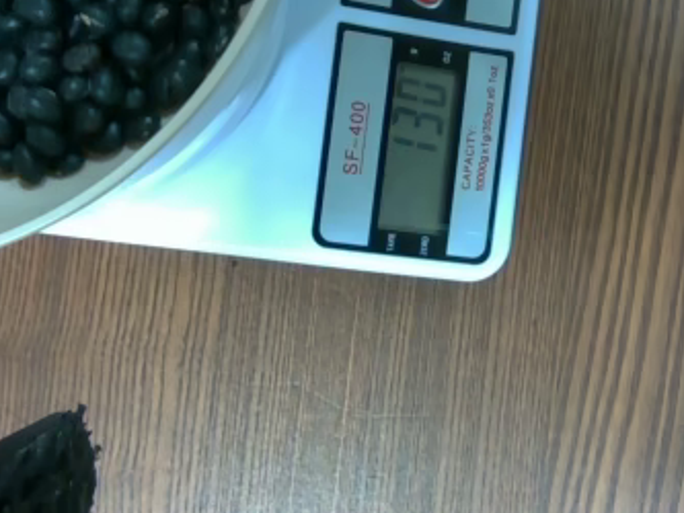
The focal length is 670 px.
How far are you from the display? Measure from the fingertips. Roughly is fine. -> It measures 117 mm.
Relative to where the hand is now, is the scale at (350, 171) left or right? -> Left for the scale.
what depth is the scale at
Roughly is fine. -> It's 201 mm away.
